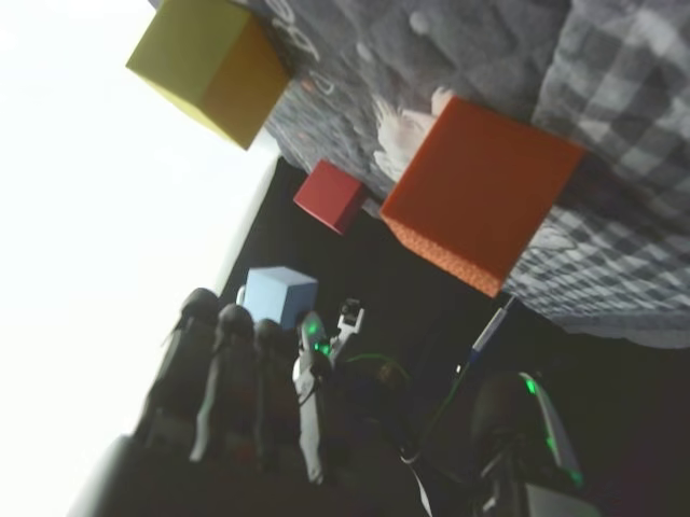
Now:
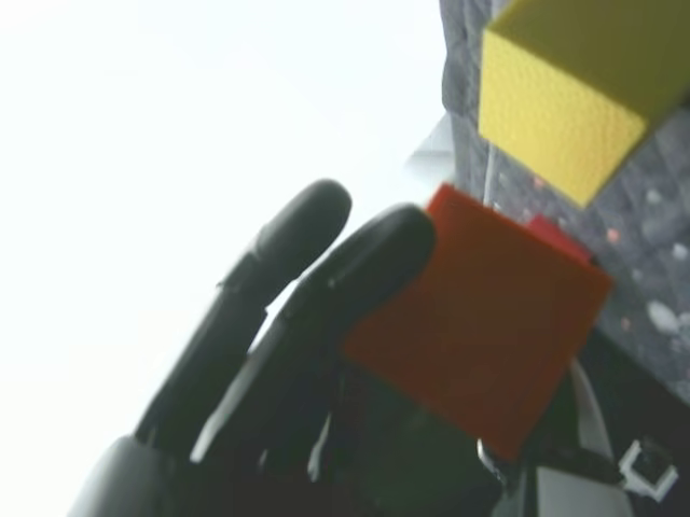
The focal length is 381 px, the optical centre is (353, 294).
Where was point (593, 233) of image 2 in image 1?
[314, 132]
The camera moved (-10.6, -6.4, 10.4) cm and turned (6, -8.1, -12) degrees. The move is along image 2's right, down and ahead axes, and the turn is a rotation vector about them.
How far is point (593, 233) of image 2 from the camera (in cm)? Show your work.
Same point in image 1: (314, 132)
Lens distortion: too large to triangulate
Depth by eye ≈ 21.8 cm
